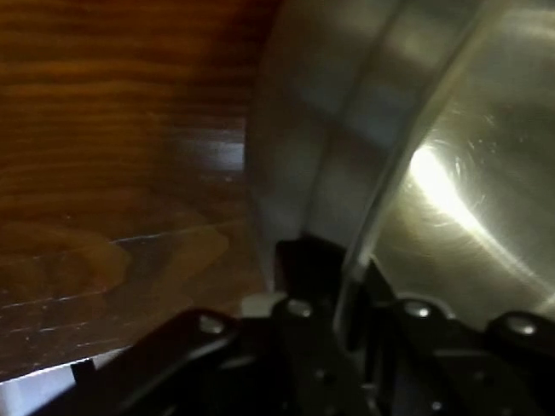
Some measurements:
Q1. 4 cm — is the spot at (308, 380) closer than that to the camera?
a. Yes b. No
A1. b.

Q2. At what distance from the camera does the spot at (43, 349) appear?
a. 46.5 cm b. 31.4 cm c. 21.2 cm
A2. b.

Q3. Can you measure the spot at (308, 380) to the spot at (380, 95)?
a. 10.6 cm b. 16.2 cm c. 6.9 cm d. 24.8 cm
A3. c.

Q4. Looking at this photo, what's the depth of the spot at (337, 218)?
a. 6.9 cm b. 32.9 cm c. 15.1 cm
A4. c.

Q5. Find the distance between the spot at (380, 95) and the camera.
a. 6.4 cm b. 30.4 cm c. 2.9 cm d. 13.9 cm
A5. d.

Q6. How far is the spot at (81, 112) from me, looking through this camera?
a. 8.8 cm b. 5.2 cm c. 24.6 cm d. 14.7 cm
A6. c.

